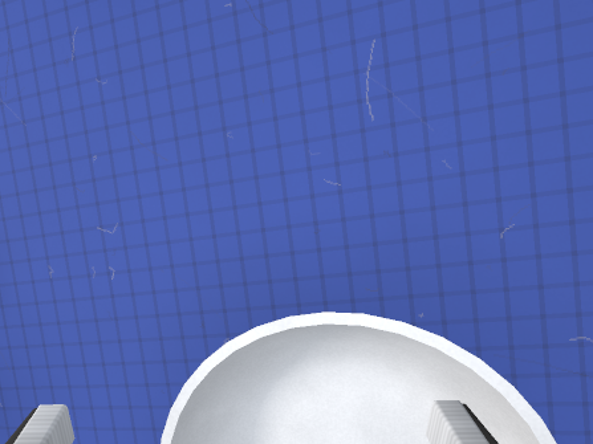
In the direction the fingers point, how far is the bowl at (338, 420) ahead of the jaws? A rough figure will do. Use a full sentence.
The forward distance from the fingertips along the tool axis to the bowl at (338, 420) is 0.02 meters.

tool tip to the spot at pixel (305, 232), distance please
A rough figure will do. Use a full sentence.
From the fingertips, the distance to the spot at pixel (305, 232) comes to 0.06 meters.

How far do the fingertips need to slide left or right to match up with the bowl at (338, 420)? A rough figure will do. Use a full sentence.
Laterally, the bowl at (338, 420) lies away from the gripper tips by 0.03 meters to the right.

Forward distance along the gripper's pointing direction, fingertips to the spot at pixel (250, 159)? A rough figure will do. Use a full sentence.
The approach depth from the fingertips to the spot at pixel (250, 159) is about 0.05 meters.

How much lateral travel brings the tool tip in line with the spot at pixel (308, 21)? A rough figure will do. Use a full sentence.
I need to move sideways to line up with the spot at pixel (308, 21), and the move is 0.02 meters to the right.

What is the projected distance from the fingertips to the spot at pixel (308, 21) along the approach direction? A rough figure will do. Use a full sentence.
The approach-axis offset between the TCP and the spot at pixel (308, 21) is 0.06 meters.

Robot, how far up or down in your own frame do you need to shift to line up with the bowl at (338, 420)? A rough figure will do. Use a full sentence.
According to the wrist camera, the bowl at (338, 420) sits relative to the claw's center line at 0.02 meters down.

